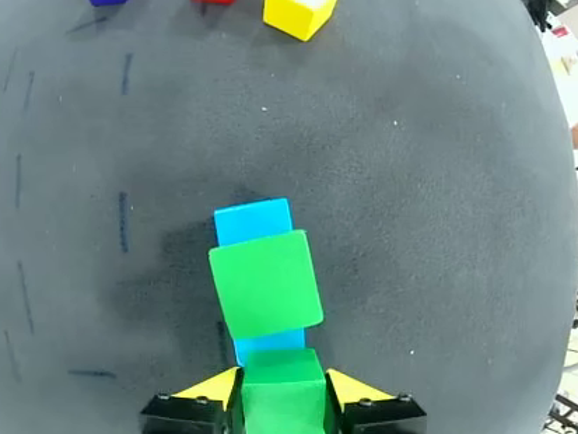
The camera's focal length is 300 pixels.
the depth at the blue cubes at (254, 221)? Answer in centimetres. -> 11.7 centimetres.
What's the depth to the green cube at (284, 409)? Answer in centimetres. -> 8.9 centimetres.
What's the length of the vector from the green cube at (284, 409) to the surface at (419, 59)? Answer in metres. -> 0.213 metres.
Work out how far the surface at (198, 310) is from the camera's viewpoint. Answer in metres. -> 0.140 metres.
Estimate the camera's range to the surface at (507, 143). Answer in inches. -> 6.8 inches.
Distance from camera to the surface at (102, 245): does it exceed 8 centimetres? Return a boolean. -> True
